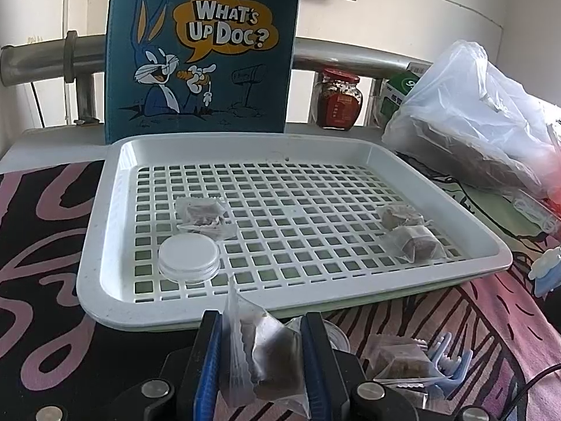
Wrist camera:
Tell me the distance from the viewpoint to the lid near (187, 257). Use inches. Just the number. 8.5
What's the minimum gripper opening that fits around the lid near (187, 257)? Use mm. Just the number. 38
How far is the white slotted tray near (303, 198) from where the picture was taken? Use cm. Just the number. 32.4
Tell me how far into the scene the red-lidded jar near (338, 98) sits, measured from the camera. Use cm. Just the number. 55.3
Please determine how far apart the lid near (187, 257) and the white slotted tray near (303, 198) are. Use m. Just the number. 0.145
